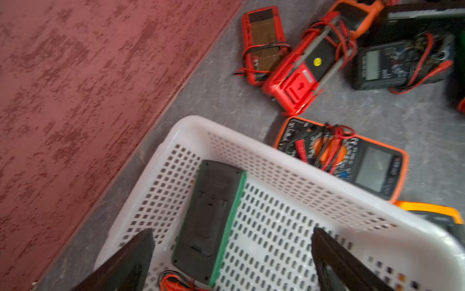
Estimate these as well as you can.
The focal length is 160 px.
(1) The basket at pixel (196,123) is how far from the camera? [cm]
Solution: 24.8 cm
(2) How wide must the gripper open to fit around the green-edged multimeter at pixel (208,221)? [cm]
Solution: 7.7 cm
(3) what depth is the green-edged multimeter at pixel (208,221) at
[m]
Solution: 0.263 m
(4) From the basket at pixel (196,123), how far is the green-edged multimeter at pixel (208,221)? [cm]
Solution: 14.7 cm
